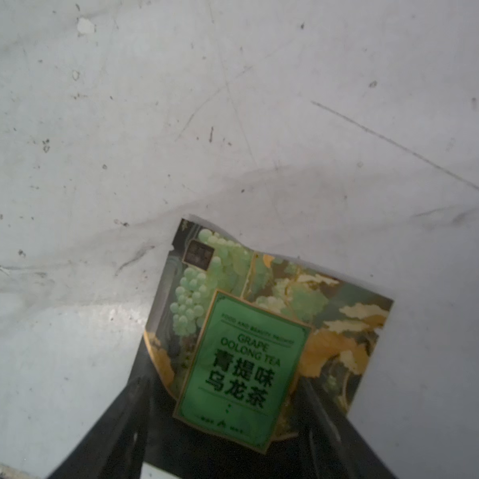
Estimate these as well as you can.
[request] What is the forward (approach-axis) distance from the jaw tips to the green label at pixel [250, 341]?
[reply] 0.6 centimetres
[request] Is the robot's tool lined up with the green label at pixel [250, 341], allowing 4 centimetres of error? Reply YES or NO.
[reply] YES
